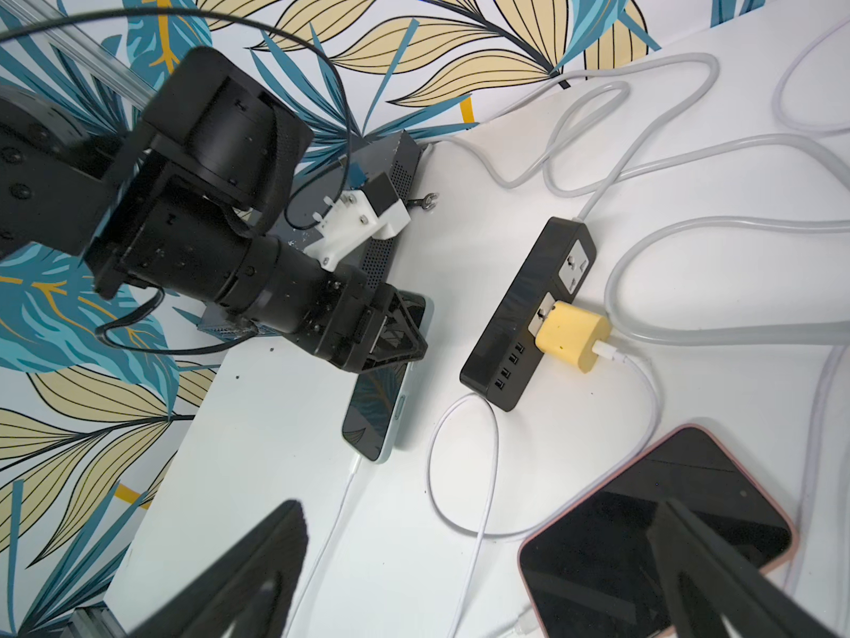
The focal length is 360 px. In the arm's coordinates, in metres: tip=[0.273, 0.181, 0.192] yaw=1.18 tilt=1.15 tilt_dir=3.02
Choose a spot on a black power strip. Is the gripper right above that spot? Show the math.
Black power strip: at (501, 364)
Where the gripper would land: (623, 557)
Gap right in the picture: about -0.057 m
Gap up in the picture: about 0.117 m
Picture right, in the arm's axes = (cos(yaw), sin(yaw)) = (cos(1.18), sin(1.18)) = (0.381, 0.925)
Picture up, in the arm's axes = (-sin(yaw), cos(yaw)) = (-0.925, 0.381)
Move = gap right * picture right + gap up * picture up = -0.057 * (0.381, 0.925) + 0.117 * (-0.925, 0.381) = (-0.130, -0.008) m
New position = tip + move = (0.273, 0.181) + (-0.130, -0.008) = (0.143, 0.173) m
Distance to move = sqrt((-0.130)^2 + (-0.008)^2) = 0.130 m
Lined up (within 0.02 m)? 0.130 >= 0.02, so no
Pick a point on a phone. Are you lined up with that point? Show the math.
Phone: at (589, 574)
Where the gripper would land: (623, 557)
Gap right in the picture: about -0.022 m
Gap up in the picture: about -0.008 m
Picture right, in the arm's axes = (cos(yaw), sin(yaw)) = (cos(1.18), sin(1.18)) = (0.381, 0.925)
Picture up, in the arm's axes = (-sin(yaw), cos(yaw)) = (-0.925, 0.381)
Move = gap right * picture right + gap up * picture up = -0.022 * (0.381, 0.925) + (-0.008) * (-0.925, 0.381) = (-0.001, -0.023) m
New position = tip + move = (0.273, 0.181) + (-0.001, -0.023) = (0.272, 0.158) m
Distance to move = sqrt((-0.001)^2 + (-0.023)^2) = 0.023 m
Lined up (within 0.02 m)? 0.023 >= 0.02, so no
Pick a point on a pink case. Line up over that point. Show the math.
Pink case: at (784, 556)
Where the gripper would land: (623, 557)
Gap right in the picture: about 0.079 m
Gap up in the picture: about -0.002 m
Picture right, in the arm's axes = (cos(yaw), sin(yaw)) = (cos(1.18), sin(1.18)) = (0.381, 0.925)
Picture up, in the arm's axes = (-sin(yaw), cos(yaw)) = (-0.925, 0.381)
Move = gap right * picture right + gap up * picture up = 0.079 * (0.381, 0.925) + (-0.002) * (-0.925, 0.381) = (0.032, 0.072) m
New position = tip + move = (0.273, 0.181) + (0.032, 0.072) = (0.305, 0.253) m
Distance to move = sqrt(0.032^2 + 0.072^2) = 0.079 m
Lined up before moving (within 0.02 m)? 0.079 >= 0.02, so no
